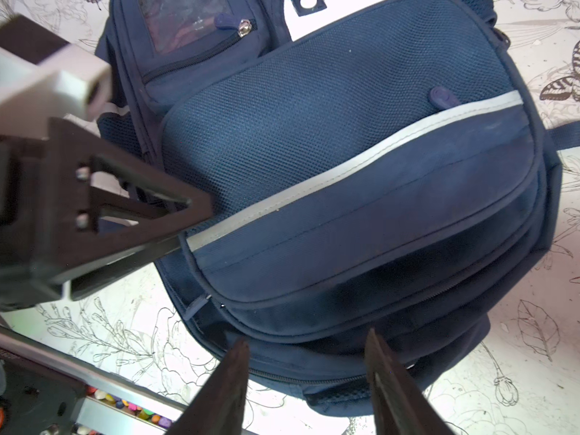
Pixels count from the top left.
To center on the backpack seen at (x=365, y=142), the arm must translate right.
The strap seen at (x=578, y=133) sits thirteen inches from the gripper's fingertips.
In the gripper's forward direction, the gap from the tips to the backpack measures four inches.
